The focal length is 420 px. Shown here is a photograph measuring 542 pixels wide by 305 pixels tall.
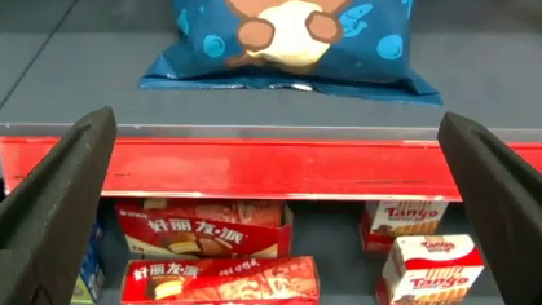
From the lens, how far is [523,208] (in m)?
0.09

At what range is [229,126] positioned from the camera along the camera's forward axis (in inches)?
11.12

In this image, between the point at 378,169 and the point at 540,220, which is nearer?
the point at 540,220

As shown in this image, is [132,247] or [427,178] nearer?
[427,178]

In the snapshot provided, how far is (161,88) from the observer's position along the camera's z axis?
1.013 feet

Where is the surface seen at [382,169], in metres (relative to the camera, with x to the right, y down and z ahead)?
(0.072, 0.011, 0.283)

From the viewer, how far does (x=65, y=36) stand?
14.18 inches

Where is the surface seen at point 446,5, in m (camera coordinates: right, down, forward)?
(0.168, -0.141, 0.411)

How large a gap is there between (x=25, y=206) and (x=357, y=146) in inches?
8.73

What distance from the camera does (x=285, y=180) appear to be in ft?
0.94

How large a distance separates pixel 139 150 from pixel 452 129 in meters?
0.20

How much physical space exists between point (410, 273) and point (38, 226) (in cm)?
52.7

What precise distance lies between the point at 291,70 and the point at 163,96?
93 millimetres

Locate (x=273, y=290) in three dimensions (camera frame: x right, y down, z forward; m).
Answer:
(0.003, 0.168, 0.536)

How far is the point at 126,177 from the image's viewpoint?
278 mm

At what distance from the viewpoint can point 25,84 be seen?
0.31 m

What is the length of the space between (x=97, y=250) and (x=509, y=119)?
0.59m

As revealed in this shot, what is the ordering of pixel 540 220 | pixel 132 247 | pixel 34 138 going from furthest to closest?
1. pixel 132 247
2. pixel 34 138
3. pixel 540 220

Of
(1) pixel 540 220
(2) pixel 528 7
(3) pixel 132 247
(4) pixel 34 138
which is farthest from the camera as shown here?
(3) pixel 132 247

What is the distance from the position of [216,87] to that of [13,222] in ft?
0.78

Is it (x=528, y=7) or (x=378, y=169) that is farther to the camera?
(x=528, y=7)

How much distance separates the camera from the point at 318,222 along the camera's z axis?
720 millimetres

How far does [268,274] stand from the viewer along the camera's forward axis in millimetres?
545
